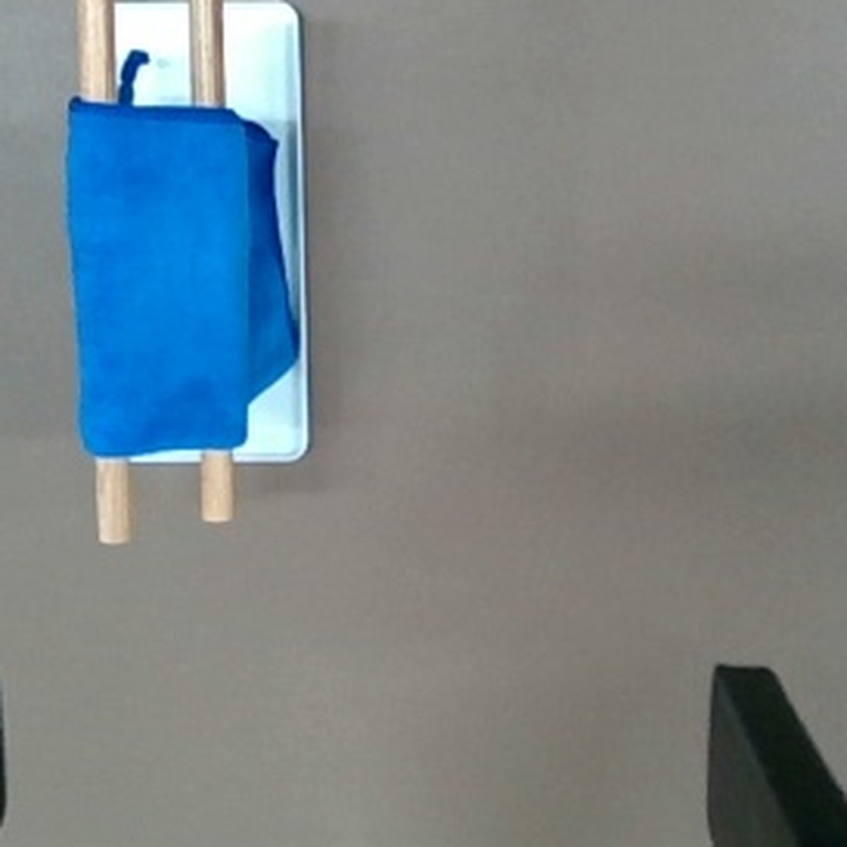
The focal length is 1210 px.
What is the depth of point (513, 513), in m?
0.657
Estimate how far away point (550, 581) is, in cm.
66.1
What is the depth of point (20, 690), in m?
0.668
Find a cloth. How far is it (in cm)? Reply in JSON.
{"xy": [169, 184], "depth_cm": 50.8}
